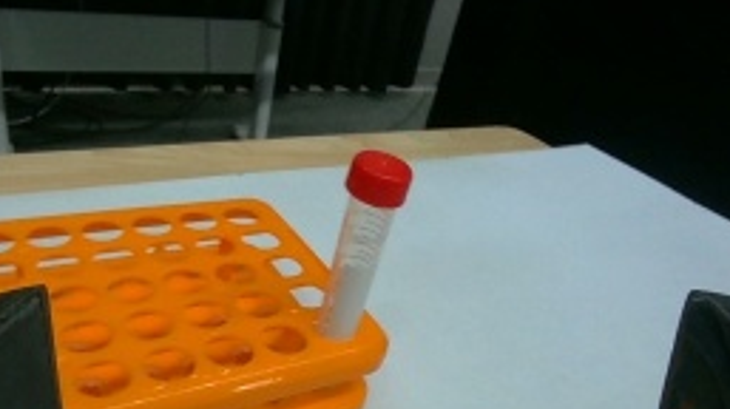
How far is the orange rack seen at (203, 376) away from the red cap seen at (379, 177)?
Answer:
about 8.9cm
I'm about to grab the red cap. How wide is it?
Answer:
about 2.0cm
